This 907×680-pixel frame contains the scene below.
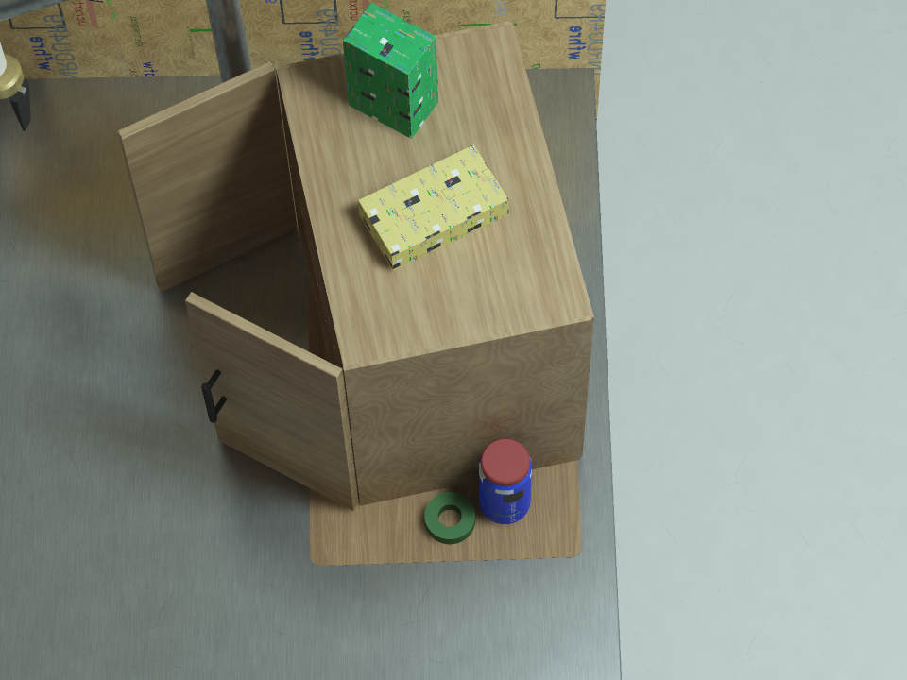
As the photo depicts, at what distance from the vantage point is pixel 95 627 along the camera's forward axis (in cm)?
341.1

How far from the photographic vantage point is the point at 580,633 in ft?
11.150

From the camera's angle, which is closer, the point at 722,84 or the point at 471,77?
the point at 471,77

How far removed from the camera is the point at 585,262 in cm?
363.9

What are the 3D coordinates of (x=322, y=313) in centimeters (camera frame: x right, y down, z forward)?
(-18.4, -3.8, 360.2)

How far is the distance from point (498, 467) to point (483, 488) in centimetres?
5.6

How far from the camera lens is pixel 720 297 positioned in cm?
461.7

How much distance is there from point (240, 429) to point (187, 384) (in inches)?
6.50

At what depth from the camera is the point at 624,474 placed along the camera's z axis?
4.470 metres

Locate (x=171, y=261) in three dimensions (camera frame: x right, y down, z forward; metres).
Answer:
(-0.392, -0.110, 3.562)

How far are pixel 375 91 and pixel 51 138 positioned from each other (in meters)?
0.747

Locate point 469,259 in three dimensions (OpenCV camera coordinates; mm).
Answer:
(19, -99, 3154)

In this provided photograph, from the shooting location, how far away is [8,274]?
3.643 metres

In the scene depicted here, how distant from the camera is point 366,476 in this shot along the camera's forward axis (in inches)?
133.62

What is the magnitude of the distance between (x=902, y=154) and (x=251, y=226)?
5.286 ft

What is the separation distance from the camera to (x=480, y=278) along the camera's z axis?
10.311ft

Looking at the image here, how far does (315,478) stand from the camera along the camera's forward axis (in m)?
3.443

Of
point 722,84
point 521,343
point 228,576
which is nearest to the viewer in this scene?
point 521,343

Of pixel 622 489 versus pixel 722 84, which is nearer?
pixel 622 489

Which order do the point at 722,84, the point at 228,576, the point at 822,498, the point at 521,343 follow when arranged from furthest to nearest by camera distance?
the point at 722,84 > the point at 822,498 > the point at 228,576 > the point at 521,343

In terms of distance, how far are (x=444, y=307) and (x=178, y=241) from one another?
0.551m

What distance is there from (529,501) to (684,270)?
128.4 cm

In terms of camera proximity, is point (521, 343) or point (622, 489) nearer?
point (521, 343)
